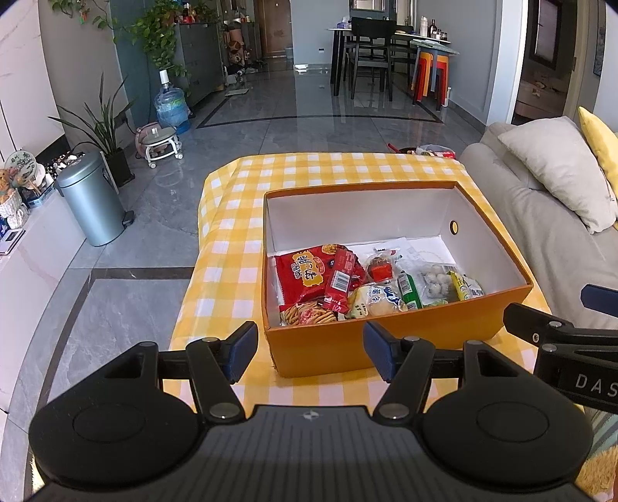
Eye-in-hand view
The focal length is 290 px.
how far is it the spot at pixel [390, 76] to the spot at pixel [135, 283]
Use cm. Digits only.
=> 287
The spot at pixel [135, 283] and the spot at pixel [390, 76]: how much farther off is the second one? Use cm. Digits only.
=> 148
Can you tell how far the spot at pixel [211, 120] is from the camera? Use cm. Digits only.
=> 226
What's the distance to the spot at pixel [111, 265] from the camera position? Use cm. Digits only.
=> 104
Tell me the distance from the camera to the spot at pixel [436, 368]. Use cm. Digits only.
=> 9
